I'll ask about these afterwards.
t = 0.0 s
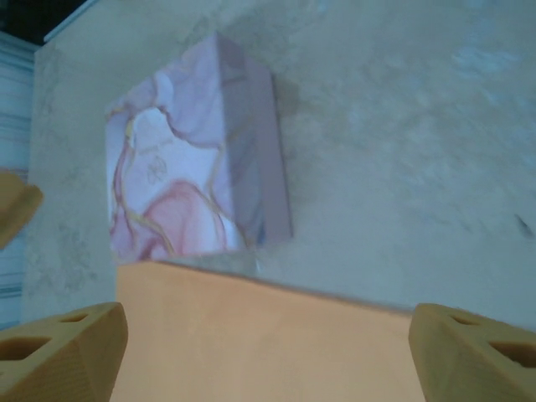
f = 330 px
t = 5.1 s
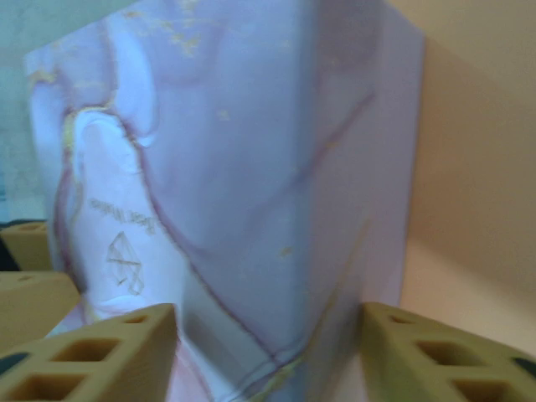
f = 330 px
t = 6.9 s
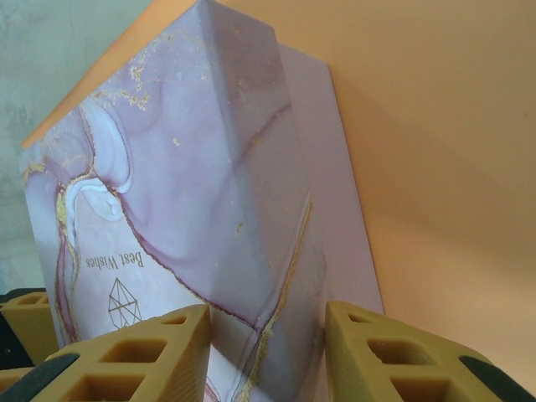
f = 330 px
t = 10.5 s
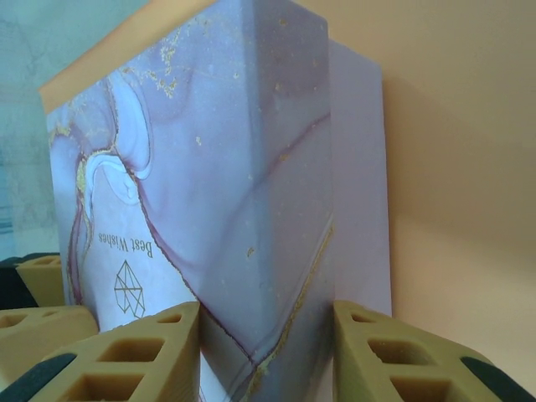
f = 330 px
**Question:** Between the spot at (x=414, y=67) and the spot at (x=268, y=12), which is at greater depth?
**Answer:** The spot at (x=414, y=67).

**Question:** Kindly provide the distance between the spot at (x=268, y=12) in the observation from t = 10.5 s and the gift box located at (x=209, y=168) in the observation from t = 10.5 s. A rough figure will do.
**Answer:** 4 cm.

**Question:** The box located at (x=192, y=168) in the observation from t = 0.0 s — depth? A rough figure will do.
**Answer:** 23 cm.

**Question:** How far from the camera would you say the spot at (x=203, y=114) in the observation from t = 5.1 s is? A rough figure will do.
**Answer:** 8 cm.

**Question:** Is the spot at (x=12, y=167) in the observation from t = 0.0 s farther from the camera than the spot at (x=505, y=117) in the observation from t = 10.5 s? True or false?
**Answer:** True.

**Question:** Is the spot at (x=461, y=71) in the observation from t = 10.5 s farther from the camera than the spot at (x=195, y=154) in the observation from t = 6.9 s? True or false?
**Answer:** True.

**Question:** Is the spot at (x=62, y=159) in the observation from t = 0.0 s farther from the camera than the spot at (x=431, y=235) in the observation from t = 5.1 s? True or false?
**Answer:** True.

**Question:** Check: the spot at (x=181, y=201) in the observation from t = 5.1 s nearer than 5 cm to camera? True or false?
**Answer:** False.

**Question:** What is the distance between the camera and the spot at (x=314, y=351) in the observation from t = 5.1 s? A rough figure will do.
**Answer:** 8 cm.

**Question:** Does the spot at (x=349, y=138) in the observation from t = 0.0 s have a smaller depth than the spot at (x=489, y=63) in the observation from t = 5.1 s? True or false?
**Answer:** False.

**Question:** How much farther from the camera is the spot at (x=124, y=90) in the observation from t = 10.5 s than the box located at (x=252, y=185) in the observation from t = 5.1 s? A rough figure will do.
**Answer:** 3 cm.

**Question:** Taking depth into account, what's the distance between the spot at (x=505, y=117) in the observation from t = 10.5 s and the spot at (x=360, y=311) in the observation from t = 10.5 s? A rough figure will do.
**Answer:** 8 cm.

